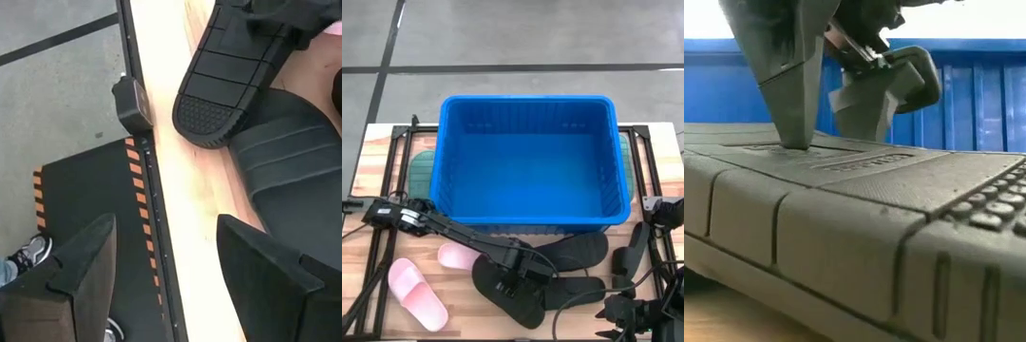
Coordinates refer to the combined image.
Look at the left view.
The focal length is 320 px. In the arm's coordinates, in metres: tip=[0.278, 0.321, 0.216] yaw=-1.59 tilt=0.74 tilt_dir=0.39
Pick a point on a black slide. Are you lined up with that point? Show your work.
Black slide: at (321, 184)
Spot straight below the gripper: (233, 257)
Offset right in the image ≈ 0.076 m
Offset up in the image ≈ 0.052 m
Image right, in the arm's axes = (cos(yaw), sin(yaw)) = (cos(-1.59), sin(-1.59)) = (-0.019, -1.000)
Image up, in the arm's axes = (-sin(yaw), cos(yaw)) = (1.000, -0.019)
Move = offset right × image right + offset up × image up = 0.076 × (-0.019, -1.000) + 0.052 × (1.000, -0.019) = (0.051, -0.077) m
Target = tip + move = (0.278, 0.321) + (0.051, -0.077) = (0.329, 0.244) m
Length of the move = √(0.051² + (-0.077)²) = 0.092 m
Lined up (within 0.02 m)? 0.092 ≥ 0.02, so no
